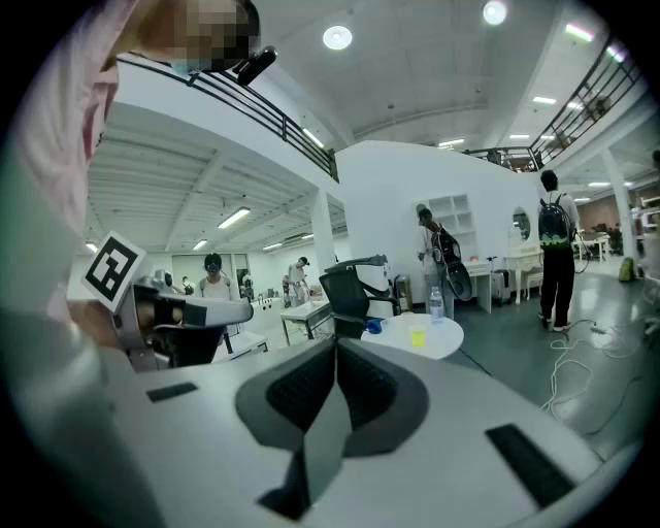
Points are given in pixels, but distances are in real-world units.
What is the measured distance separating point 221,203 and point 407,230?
3.49 metres

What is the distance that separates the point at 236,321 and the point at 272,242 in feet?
19.60

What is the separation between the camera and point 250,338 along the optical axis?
1.20m

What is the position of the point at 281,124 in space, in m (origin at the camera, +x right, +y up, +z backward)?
(-0.906, 2.240, -1.940)

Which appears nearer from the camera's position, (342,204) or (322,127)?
(342,204)

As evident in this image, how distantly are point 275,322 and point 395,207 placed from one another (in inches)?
157.68

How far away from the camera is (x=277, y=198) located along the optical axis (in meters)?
2.90

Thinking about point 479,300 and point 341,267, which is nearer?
point 341,267

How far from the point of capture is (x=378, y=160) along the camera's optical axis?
2728 millimetres

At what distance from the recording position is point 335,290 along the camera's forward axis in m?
1.39

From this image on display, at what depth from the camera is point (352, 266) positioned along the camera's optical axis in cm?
170.1

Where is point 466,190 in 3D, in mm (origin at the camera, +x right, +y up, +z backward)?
(2219, 1234, -2052)

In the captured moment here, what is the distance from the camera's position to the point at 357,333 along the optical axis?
1124 millimetres

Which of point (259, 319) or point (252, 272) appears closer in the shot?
point (259, 319)

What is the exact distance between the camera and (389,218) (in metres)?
2.73

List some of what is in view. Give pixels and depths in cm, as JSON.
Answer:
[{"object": "yellow cup", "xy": [416, 334], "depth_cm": 56.1}, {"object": "blue cup", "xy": [371, 325], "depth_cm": 80.9}]

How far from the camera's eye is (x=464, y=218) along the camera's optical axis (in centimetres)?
205.0

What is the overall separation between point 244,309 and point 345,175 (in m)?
3.51
